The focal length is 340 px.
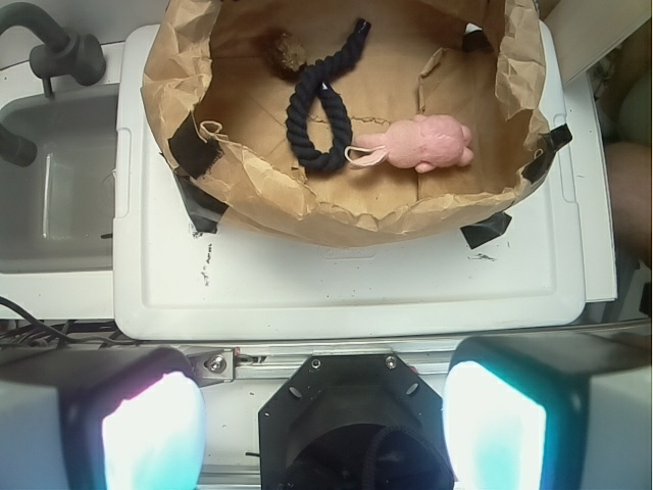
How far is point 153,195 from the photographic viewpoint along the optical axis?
296mm

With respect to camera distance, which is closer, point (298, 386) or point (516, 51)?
point (516, 51)

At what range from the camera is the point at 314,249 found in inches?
11.27

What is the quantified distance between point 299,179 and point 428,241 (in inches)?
4.71

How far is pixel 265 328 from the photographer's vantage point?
0.280 meters

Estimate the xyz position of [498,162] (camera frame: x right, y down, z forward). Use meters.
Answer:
(0.157, -0.073, 0.276)

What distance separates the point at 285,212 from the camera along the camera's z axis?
0.170 meters

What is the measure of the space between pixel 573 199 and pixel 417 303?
171 mm

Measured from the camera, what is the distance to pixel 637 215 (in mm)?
361

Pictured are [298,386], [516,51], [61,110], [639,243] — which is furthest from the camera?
[639,243]

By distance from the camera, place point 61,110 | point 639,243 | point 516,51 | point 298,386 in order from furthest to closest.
point 639,243
point 61,110
point 298,386
point 516,51

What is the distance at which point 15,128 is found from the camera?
31.6cm

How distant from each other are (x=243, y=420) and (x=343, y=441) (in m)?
0.113

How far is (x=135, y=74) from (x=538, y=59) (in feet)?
1.084

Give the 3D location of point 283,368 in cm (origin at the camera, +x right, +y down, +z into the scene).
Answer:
(-2.3, 9.7, 27.6)

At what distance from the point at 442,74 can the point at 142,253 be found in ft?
1.000

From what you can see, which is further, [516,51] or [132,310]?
[132,310]

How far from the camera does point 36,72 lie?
29.0 centimetres

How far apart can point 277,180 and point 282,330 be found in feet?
0.493

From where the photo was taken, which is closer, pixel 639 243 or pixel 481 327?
pixel 481 327

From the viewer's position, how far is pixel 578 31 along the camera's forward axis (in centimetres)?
26.0

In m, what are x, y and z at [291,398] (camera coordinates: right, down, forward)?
(-0.015, 0.114, 0.257)

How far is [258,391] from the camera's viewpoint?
0.908 ft
